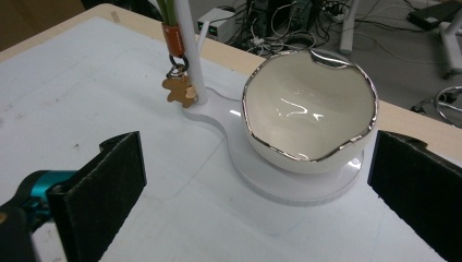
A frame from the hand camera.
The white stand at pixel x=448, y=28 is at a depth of 143.4 cm.
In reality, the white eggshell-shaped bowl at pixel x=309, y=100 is 12.3 cm wide.
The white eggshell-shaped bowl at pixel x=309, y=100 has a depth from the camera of 29.4 cm.
